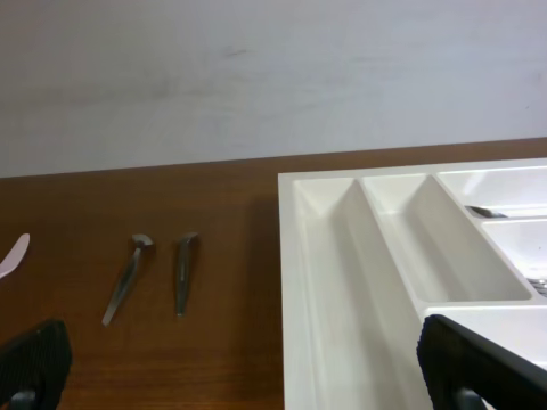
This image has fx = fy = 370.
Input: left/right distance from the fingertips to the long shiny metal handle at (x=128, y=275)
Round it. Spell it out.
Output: left by twelve centimetres
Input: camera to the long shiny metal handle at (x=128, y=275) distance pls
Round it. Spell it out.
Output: thirty-eight centimetres
